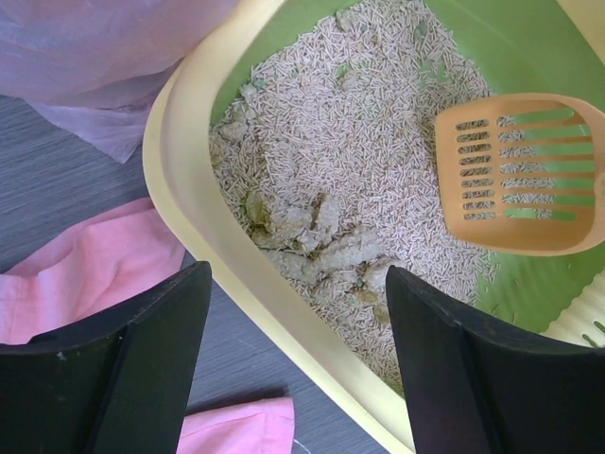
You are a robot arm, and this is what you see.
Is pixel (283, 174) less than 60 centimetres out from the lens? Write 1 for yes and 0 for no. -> 1
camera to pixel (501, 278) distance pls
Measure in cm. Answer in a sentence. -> The camera is separated from pixel (501, 278) by 32.1 centimetres.
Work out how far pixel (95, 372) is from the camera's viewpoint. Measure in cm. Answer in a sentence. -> As far as I can tell, pixel (95, 372) is 6.6 centimetres from the camera.
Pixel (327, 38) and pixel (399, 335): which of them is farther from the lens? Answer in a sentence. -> Between pixel (327, 38) and pixel (399, 335), the greater distance from the camera belongs to pixel (327, 38).
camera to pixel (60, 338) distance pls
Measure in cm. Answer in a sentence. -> In camera coordinates, pixel (60, 338) has a depth of 7.1 centimetres.
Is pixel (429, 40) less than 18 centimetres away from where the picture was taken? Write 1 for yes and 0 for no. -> 0
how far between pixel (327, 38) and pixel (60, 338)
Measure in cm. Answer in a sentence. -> The segment joining pixel (327, 38) and pixel (60, 338) has a length of 27.1 centimetres.
